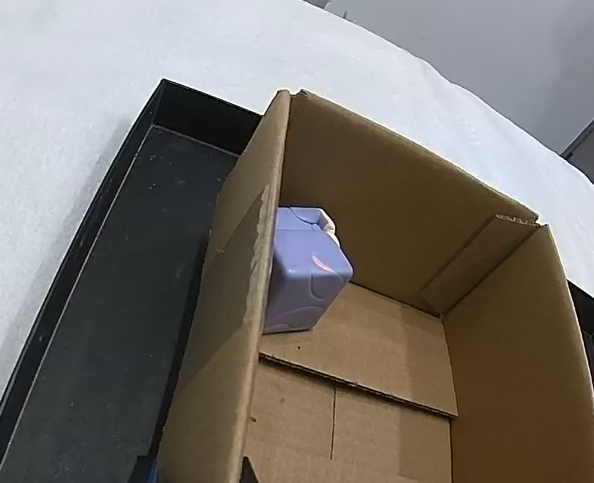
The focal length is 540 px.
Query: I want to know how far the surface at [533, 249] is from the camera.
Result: 25.5 centimeters
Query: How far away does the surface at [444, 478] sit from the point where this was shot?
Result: 24.0 centimeters
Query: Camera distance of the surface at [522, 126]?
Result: 160.8 centimeters
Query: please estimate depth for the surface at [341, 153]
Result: 23.9 centimeters
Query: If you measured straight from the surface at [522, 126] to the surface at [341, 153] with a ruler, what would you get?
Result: 157.5 centimeters
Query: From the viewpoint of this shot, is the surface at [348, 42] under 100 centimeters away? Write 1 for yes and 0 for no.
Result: 1
